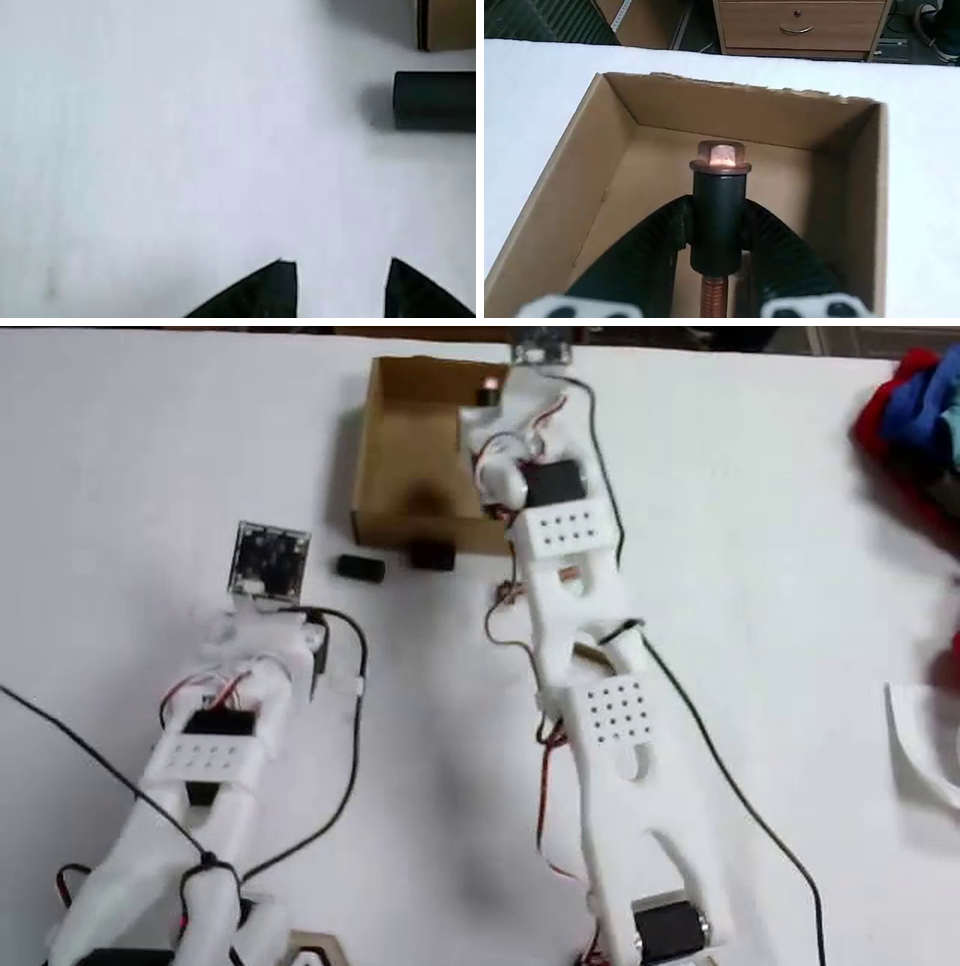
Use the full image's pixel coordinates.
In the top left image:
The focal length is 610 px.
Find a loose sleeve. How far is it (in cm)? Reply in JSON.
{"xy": [455, 101], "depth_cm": 17.9}
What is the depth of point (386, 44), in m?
0.20
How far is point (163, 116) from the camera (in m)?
0.20
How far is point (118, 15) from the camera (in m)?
0.22
